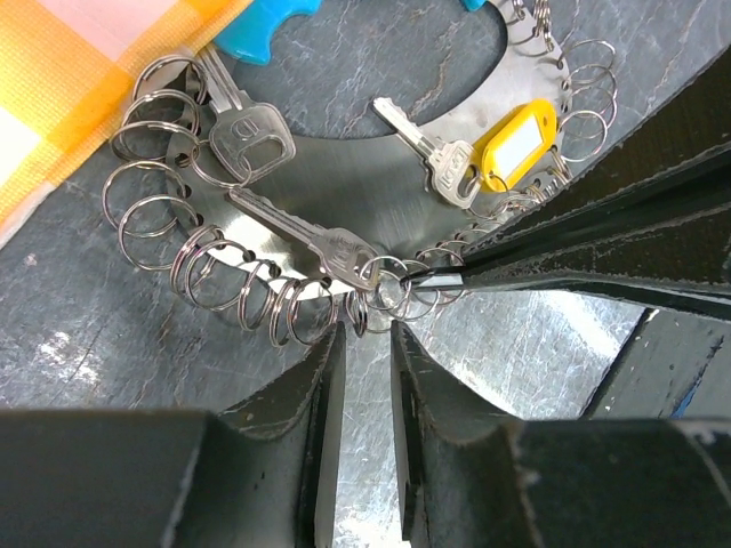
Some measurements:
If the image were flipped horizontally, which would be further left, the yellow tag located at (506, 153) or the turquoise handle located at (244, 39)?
the yellow tag
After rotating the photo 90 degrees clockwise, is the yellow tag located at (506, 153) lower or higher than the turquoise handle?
lower
